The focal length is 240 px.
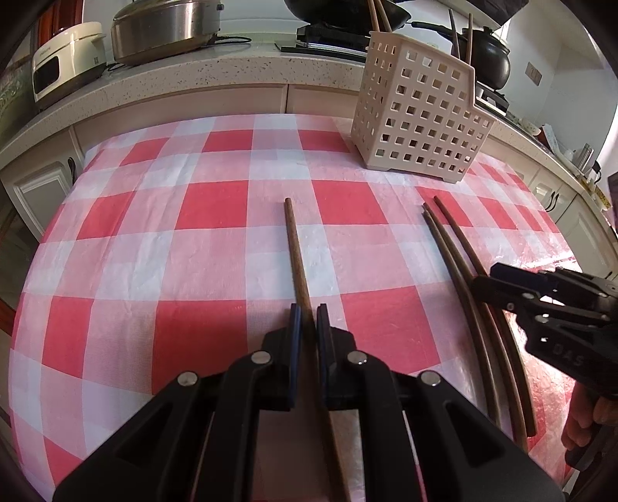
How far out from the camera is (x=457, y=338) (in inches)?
5.23

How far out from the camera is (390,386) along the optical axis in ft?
0.20

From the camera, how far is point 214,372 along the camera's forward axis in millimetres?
106

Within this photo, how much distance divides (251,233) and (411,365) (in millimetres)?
137

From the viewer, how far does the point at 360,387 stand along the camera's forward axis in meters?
0.07

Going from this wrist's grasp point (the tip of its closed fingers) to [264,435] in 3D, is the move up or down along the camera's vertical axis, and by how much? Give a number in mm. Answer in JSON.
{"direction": "down", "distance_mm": 54}

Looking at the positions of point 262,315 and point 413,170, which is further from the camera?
point 413,170

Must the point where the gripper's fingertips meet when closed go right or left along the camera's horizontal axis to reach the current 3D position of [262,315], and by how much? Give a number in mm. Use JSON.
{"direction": "left", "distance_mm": 25}

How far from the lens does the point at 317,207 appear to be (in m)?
0.19

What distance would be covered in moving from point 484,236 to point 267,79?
31.7 centimetres

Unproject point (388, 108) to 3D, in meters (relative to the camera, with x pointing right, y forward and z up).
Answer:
(0.073, 0.179, 0.133)

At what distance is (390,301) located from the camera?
0.15 meters

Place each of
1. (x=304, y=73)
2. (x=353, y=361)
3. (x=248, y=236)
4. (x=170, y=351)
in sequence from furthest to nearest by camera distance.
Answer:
(x=304, y=73) → (x=248, y=236) → (x=170, y=351) → (x=353, y=361)

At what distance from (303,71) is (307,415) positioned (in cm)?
34.3

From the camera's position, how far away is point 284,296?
0.459 feet

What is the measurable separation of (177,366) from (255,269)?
0.251 feet

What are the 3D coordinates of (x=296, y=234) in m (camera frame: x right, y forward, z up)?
(-0.008, 0.168, 0.014)

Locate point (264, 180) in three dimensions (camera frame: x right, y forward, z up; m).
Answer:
(-0.039, 0.205, 0.067)

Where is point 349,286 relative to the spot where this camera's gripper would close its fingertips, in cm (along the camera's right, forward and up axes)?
(2.6, 1.9, 1.4)

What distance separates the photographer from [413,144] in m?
0.21

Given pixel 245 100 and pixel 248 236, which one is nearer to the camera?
pixel 248 236

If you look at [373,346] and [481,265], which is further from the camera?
[481,265]

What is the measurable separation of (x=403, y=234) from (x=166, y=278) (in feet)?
0.59

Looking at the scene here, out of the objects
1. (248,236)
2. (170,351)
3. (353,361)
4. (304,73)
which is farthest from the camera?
(304,73)

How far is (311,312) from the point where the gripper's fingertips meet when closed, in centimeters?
0.5

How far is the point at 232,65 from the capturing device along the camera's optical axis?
0.709 feet

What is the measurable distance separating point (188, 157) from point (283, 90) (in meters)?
0.17
